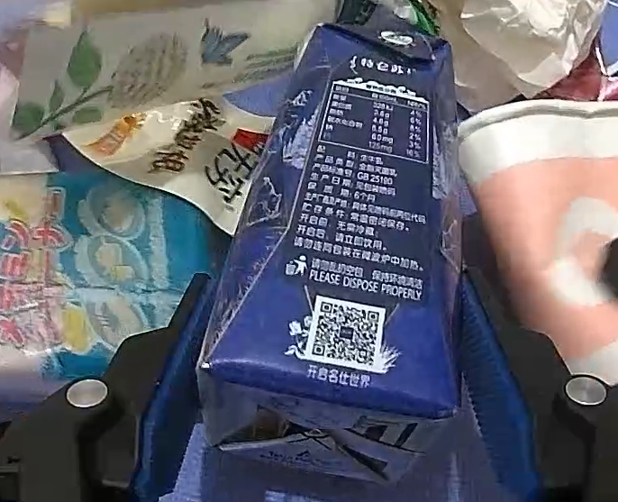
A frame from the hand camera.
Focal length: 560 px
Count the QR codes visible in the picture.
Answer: One
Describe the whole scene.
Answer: A dark blue carton with white Chinese text and a QR code sits between two black and blue gripper fingers. Around it are colorful packages, including a blue and white one on the left and a pink and white item on the right. A crumpled white piece of paper or wrapper is at the top right.
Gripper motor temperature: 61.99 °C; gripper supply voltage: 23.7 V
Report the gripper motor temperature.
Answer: 61.99 °C
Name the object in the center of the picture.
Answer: A dark blue milk carton
Give me the range from the camera to the crumpled white wrapper seen at column 515, row 10. (Unit: cm)
Answer: 18.0 centimeters
